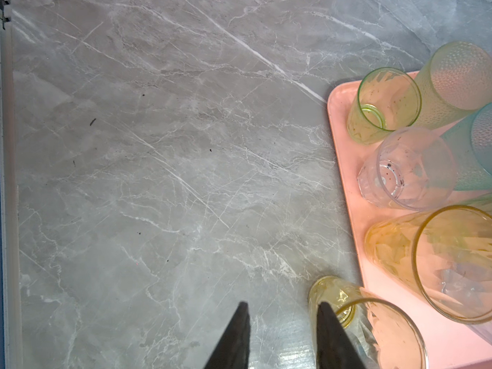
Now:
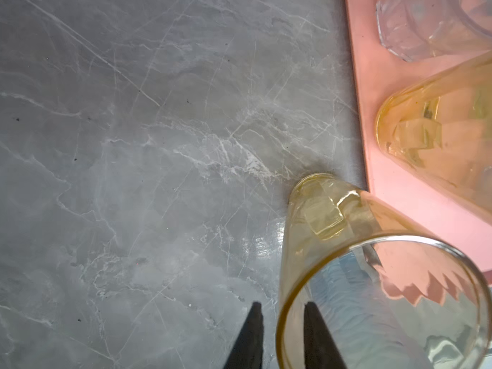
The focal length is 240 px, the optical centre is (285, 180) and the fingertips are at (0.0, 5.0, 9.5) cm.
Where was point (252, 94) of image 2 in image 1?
[286, 222]
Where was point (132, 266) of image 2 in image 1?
[186, 349]
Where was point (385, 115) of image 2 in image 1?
[369, 238]
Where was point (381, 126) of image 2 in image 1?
[368, 245]
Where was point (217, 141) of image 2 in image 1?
[262, 251]
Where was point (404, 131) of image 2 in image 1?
[379, 250]
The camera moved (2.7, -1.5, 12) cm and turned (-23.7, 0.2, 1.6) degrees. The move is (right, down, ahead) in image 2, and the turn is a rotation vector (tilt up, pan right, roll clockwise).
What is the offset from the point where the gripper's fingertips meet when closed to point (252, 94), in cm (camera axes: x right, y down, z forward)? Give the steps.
Match in image 1: (286, 222)
Lens distortion: small
Without the rotation = (286, 222) rotated by (23.7, -0.2, -1.6) degrees = (285, 121)
Shift in x = 285 − 252 = 33 px
Pixels from centre = 285 − 285 = 0 px
Depth = (focal length × move right − pixels from centre × move ahead) ÷ shift = (240 × 2.7 − 0 × 12) ÷ 33 = (648 − 0) ÷ 33 = 648 ÷ 33 = 19.6 cm
Right of the camera ≈ -2.7 cm
Down from the camera ≈ -6.6 cm
From the fingertips = (right, down, depth) − fingertips = (-2.7, -6.6, 19.6) − (0.0, 5.0, 9.5) = (-2.7, -11.6, 10.1) cm
Would closing now pinch that exact spot? no
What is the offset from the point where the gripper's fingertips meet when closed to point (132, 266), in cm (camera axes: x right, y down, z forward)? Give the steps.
Match in image 1: (186, 349)
Lens distortion: small
Without the rotation = (186, 349) rotated by (23.7, -0.2, -1.6) degrees = (204, 231)
Shift in x = 204 − 132 = 72 px
Pixels from centre = 204 − 285 = -81 px
Depth = (focal length × move right − pixels from centre × move ahead) ÷ shift = (240 × 2.7 − (-81) × 12) ÷ 72 = (648 − (-972)) ÷ 72 = 1620 ÷ 72 = 22.5 cm
Right of the camera ≈ -14.4 cm
Down from the camera ≈ 7.6 cm
From the fingertips = (right, down, depth) − fingertips = (-14.4, 7.6, 22.5) − (0.0, 5.0, 9.5) = (-14.4, 2.6, 13.0) cm
Would closing now pinch that exact spot? no
